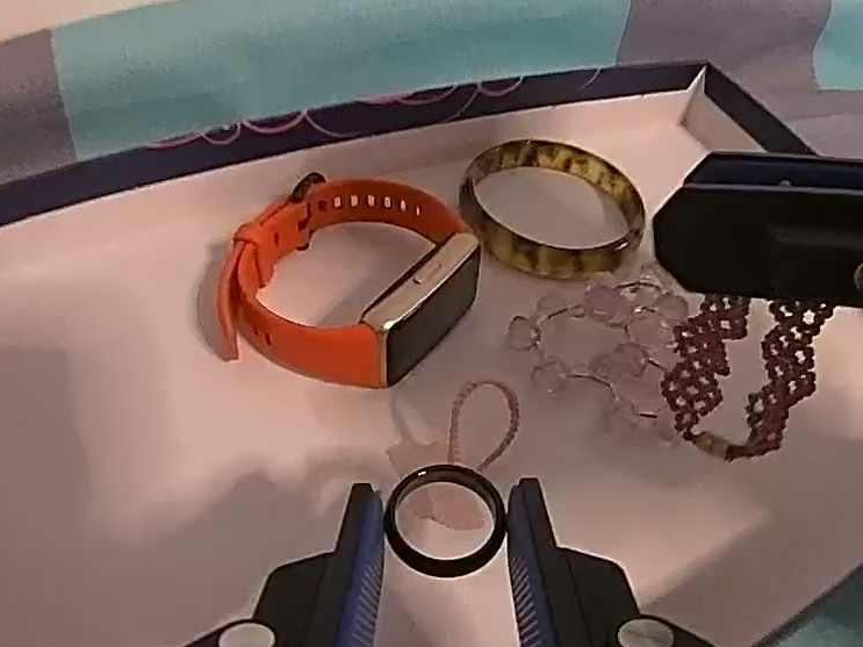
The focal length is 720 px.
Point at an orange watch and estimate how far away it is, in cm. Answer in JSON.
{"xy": [432, 293], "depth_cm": 17.3}
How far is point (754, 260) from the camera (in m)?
0.105
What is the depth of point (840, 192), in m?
0.093
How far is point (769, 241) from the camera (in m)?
0.099
